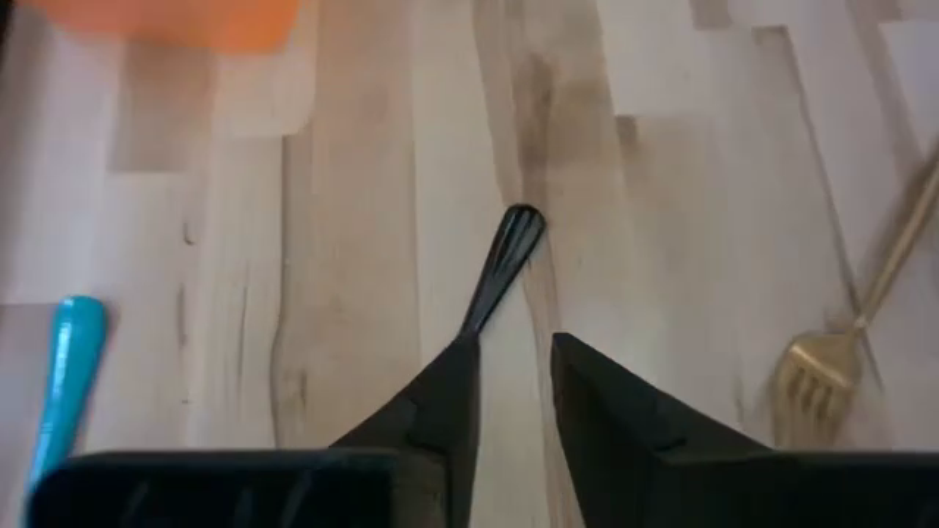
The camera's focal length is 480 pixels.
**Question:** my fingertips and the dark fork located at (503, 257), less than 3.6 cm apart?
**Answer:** nope

